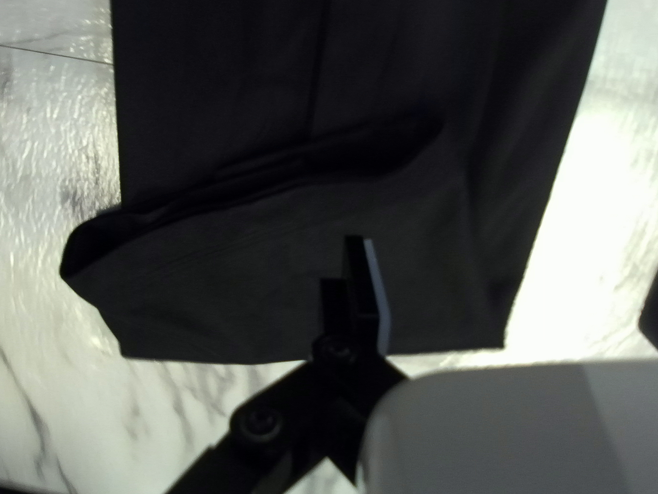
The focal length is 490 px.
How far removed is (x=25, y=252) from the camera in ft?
0.905

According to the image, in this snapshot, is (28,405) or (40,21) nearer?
(40,21)

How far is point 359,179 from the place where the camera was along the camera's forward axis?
9.53 inches

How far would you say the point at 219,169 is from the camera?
0.815ft

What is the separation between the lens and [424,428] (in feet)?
0.244

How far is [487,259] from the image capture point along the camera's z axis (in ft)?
0.858

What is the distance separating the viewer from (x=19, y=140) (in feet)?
0.822

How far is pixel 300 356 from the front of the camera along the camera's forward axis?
0.940ft

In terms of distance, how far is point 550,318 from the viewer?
0.276m

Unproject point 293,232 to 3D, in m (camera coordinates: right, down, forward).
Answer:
(-0.019, -0.007, 0.258)

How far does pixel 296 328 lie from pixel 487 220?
0.115m

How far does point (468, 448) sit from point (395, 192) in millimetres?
186

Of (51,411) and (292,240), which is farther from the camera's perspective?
(51,411)

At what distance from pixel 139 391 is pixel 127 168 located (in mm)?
147

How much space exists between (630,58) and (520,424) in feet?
0.699

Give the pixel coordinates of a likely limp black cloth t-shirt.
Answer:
(263, 284)

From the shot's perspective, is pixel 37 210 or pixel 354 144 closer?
pixel 354 144

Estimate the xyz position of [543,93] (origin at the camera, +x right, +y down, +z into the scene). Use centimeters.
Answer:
(9.4, -6.7, 22.9)
